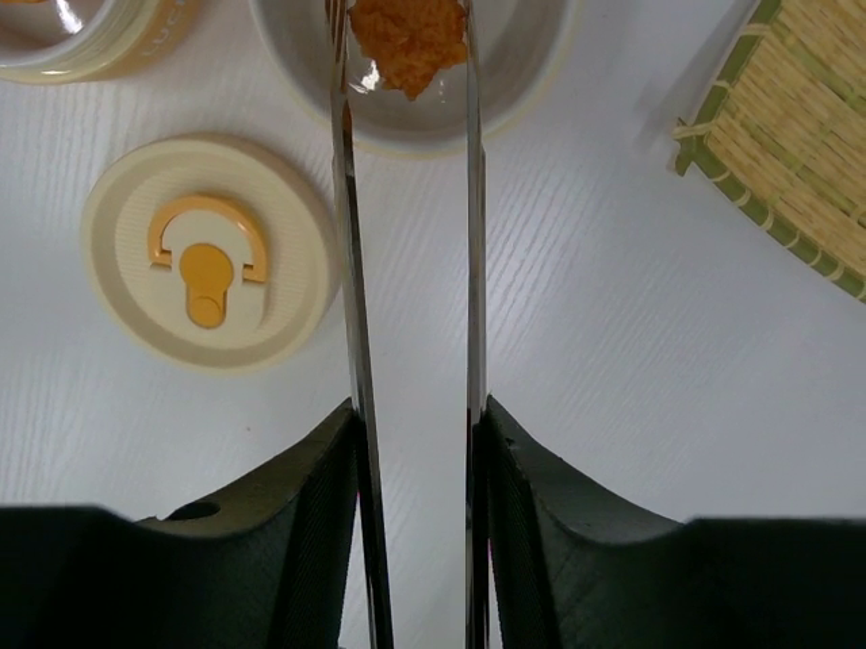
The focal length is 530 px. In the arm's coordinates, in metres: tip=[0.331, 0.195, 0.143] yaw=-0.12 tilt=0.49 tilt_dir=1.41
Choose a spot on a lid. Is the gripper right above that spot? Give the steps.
Lid: at (209, 237)
Going straight down, the gripper lands at: (417, 273)
Error right in the picture ~ -0.096 m
Error up in the picture ~ 0.022 m
Picture right, in the arm's axes = (cos(yaw), sin(yaw)) = (cos(-0.12), sin(-0.12)) = (0.993, -0.120)
Picture up, in the arm's axes = (-sin(yaw), cos(yaw)) = (0.120, 0.993)
Move = error right * picture right + error up * picture up = -0.096 * (0.993, -0.120) + 0.022 * (0.120, 0.993) = (-0.093, 0.033) m
New position = tip + move = (0.331, 0.195) + (-0.093, 0.033) = (0.238, 0.228) m
Distance to move = sqrt((-0.093)**2 + 0.033**2) = 0.099 m
Lined up (within 0.02 m)? 0.099 >= 0.02, so no
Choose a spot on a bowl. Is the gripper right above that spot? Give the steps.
Bowl: at (524, 39)
Going straight down, the gripper lands at: (417, 273)
Error right in the picture ~ 0.041 m
Error up in the picture ~ 0.103 m
Picture right, in the arm's axes = (cos(yaw), sin(yaw)) = (cos(-0.12), sin(-0.12)) = (0.993, -0.120)
Picture up, in the arm's axes = (-sin(yaw), cos(yaw)) = (0.120, 0.993)
Move = error right * picture right + error up * picture up = 0.041 * (0.993, -0.120) + 0.103 * (0.120, 0.993) = (0.053, 0.097) m
New position = tip + move = (0.331, 0.195) + (0.053, 0.097) = (0.384, 0.292) m
Distance to move = sqrt(0.053**2 + 0.097**2) = 0.111 m
Lined up (within 0.02 m)? 0.111 >= 0.02, so no
